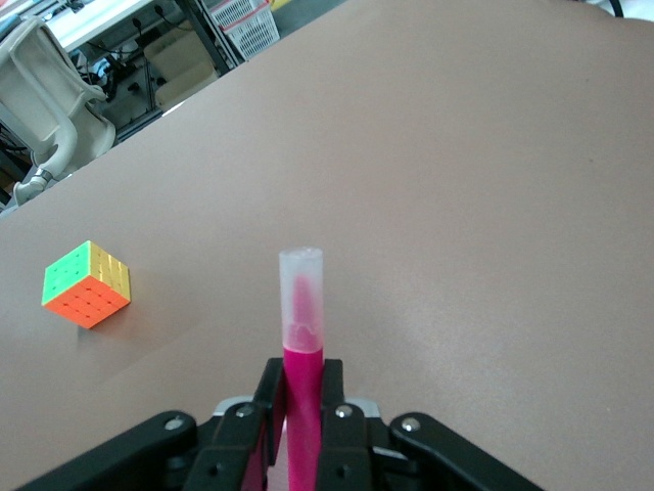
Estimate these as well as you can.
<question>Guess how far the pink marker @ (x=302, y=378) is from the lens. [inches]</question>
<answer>The camera is 5.6 inches from the pink marker @ (x=302, y=378).</answer>
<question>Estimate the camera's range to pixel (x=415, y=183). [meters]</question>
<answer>The camera is 0.385 meters from pixel (x=415, y=183).</answer>
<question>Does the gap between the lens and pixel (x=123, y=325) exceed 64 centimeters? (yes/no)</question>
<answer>No</answer>
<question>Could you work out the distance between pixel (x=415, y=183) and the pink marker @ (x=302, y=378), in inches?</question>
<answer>Around 11.1 inches.</answer>
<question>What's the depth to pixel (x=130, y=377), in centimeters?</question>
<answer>The depth is 38.2 centimeters.</answer>
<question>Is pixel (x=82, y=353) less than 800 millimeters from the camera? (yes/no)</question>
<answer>Yes</answer>
